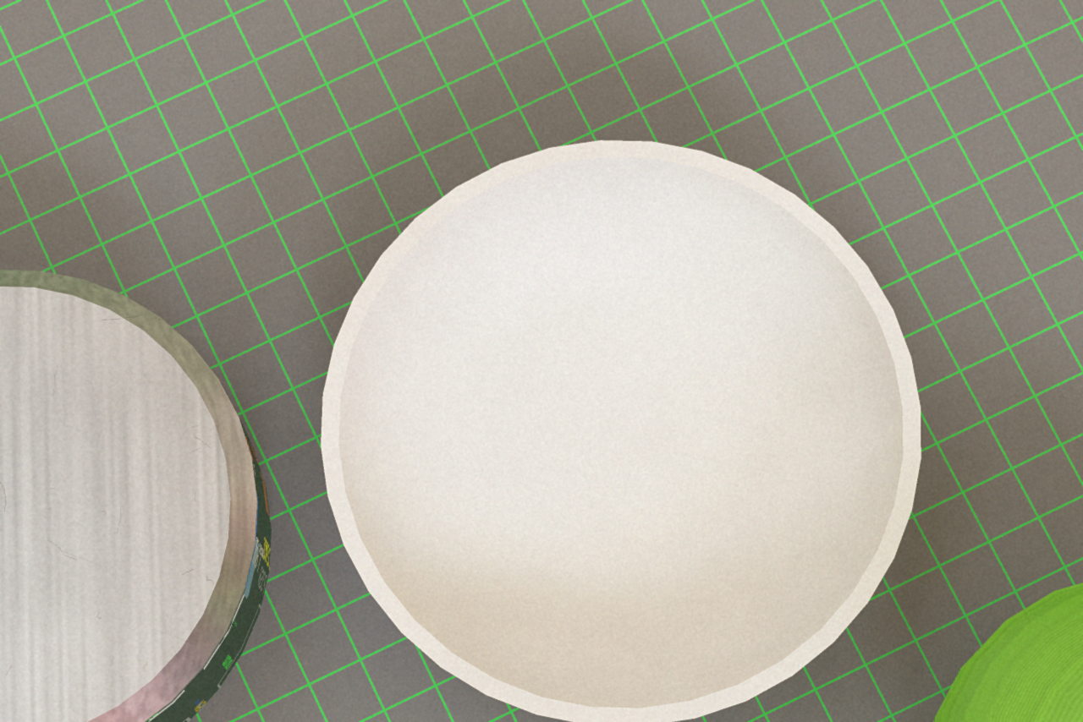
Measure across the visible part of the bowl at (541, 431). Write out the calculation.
True size: about 10.1 cm
Edges: (321, 431), (920, 431)
Size in pixels = 920 - 321 = 599 px
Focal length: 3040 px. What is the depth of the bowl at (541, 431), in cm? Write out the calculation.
Distance = focal length * true size / size in pixels = 3040 * 10.1 / 599 = 51.3 cm
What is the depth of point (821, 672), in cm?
53.1
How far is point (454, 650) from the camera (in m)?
0.51
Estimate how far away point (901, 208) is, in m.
0.55
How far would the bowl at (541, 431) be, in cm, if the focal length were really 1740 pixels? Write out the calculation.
Distance = focal length * true size / size in pixels = 1740 * 10.1 / 599 = 29.3 cm
